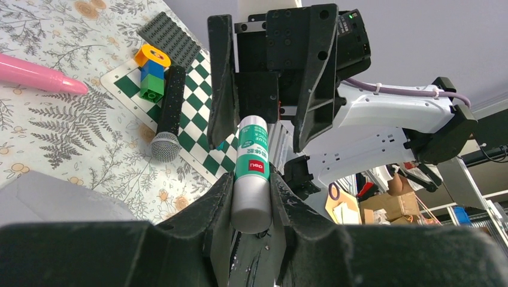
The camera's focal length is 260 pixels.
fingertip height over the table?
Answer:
About 298 mm.
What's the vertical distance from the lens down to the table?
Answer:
About 389 mm.
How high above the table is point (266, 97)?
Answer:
About 281 mm.
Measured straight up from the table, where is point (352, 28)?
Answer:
About 366 mm.
